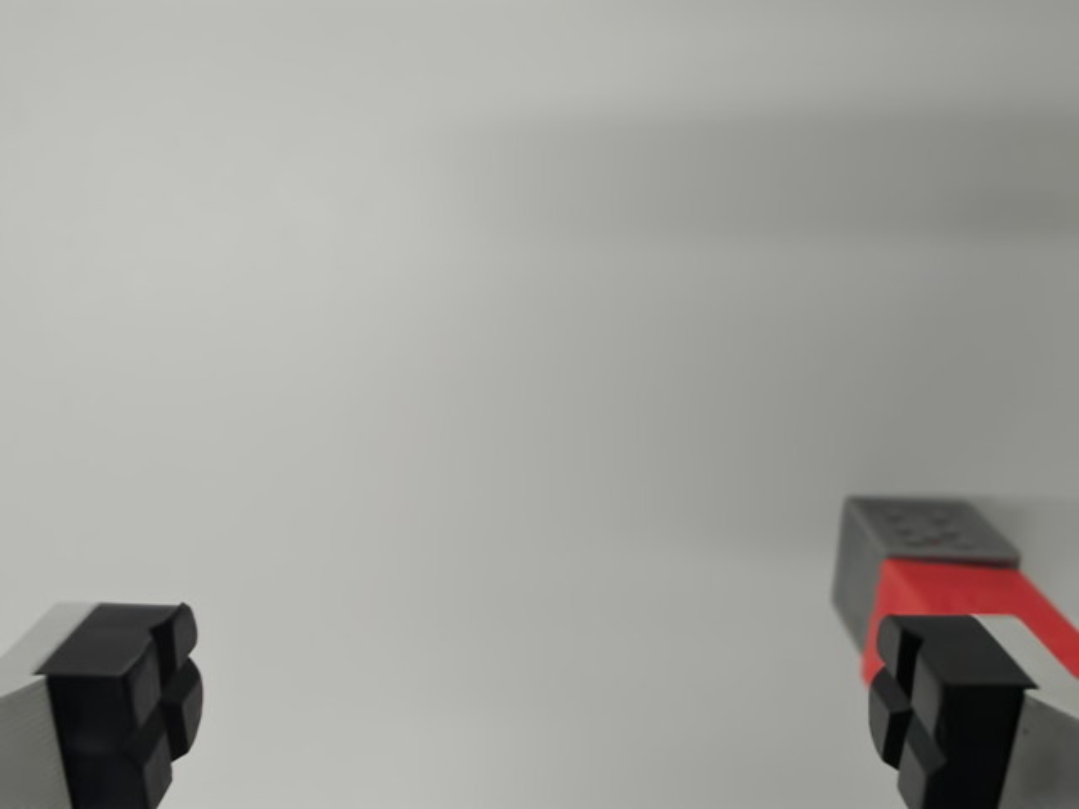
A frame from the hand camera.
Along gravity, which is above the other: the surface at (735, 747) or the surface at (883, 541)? the surface at (883, 541)
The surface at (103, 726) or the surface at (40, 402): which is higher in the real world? the surface at (103, 726)
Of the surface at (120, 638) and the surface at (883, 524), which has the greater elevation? the surface at (120, 638)
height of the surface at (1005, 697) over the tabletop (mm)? about 284 mm
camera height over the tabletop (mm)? about 363 mm
